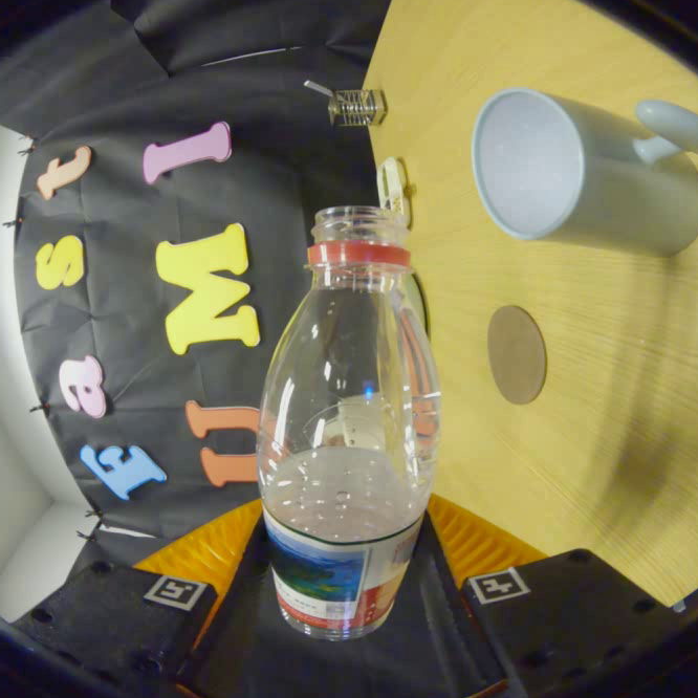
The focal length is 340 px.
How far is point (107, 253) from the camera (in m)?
0.87
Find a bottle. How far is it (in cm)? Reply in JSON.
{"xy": [348, 429], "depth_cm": 9.7}
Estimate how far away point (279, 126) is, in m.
0.71
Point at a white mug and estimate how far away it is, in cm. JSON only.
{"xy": [585, 182], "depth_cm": 7.3}
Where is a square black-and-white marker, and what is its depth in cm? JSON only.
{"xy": [497, 586], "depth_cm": 6.4}
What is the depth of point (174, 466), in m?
1.05
